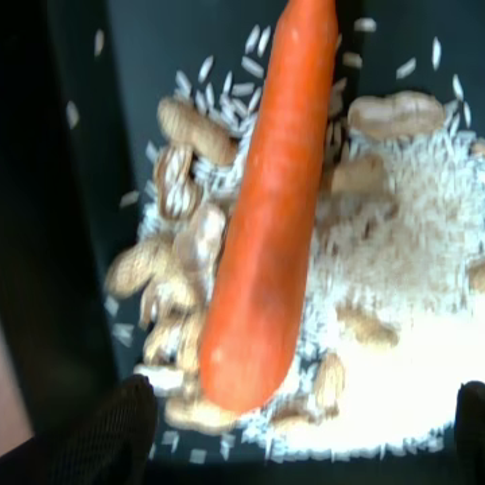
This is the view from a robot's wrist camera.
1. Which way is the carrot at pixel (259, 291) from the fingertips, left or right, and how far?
From here, 1.3 cm to the left.
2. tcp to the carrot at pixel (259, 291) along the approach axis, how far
3.7 cm forward.
